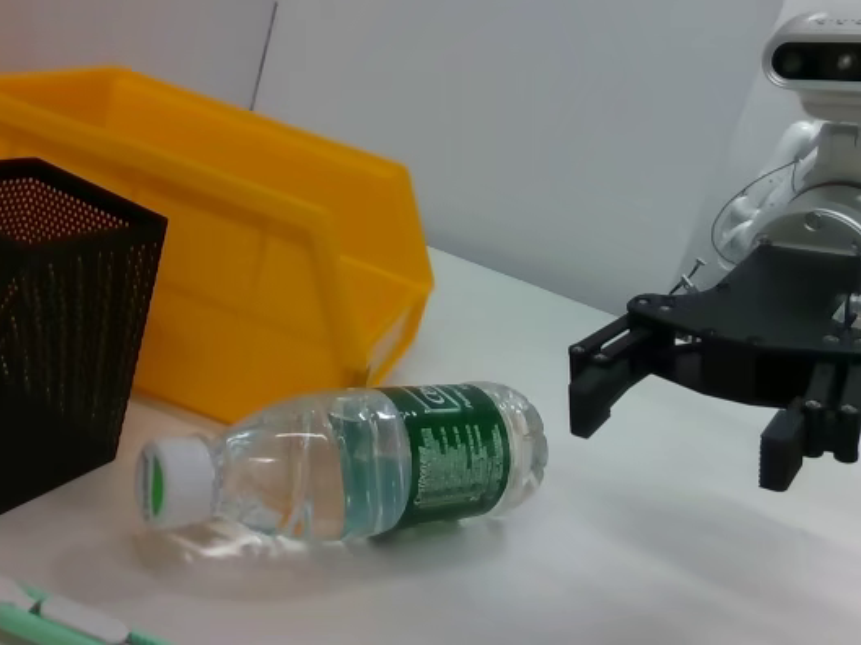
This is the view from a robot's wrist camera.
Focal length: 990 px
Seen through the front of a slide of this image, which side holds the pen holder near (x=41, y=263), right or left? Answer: left
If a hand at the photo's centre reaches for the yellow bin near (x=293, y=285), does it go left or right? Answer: left
